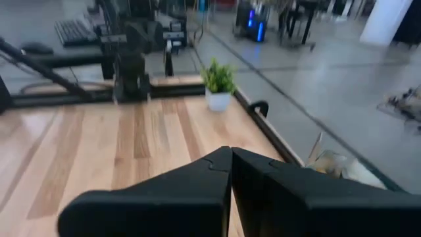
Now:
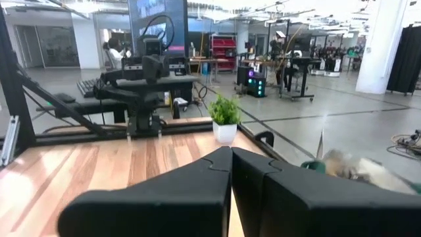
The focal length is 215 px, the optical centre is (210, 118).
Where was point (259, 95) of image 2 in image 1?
[258, 39]
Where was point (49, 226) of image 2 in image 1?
[38, 207]
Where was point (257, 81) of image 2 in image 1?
[257, 24]
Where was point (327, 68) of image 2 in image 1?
[335, 11]
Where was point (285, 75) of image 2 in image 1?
[288, 19]
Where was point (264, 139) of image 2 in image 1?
[258, 108]
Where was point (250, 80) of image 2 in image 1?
[250, 23]
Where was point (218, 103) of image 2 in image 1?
[212, 69]
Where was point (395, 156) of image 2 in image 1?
[382, 114]
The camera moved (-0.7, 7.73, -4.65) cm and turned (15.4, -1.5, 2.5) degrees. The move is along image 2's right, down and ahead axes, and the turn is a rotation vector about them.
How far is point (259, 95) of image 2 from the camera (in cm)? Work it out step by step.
Match in image 1: (258, 39)
Lens distortion: small
Corrected for the turn = (258, 39) rotated by (-15.4, 1.5, -2.5) degrees = (259, 98)
Disparity in y = 98 - 95 = 3 px, too small to triangulate
Depth by eye ≈ 460.8 cm
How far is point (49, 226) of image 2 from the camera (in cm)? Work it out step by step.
Match in image 1: (38, 207)
Lens distortion: small
Corrected for the turn = (38, 207) rotated by (-15.4, 1.5, -2.5) degrees = (24, 291)
Disparity in y = 291 - 226 = 65 px
Pixels from centre = 291 - 118 = 173 px
Depth = (focal length × move down - pixels from centre × move ahead) / disparity = (215 × 7.73 - 173 × (-4.65)) / 65 = (1661.95 - (-804.45)) / 65 = 2466.4 / 65 = 37.9 cm
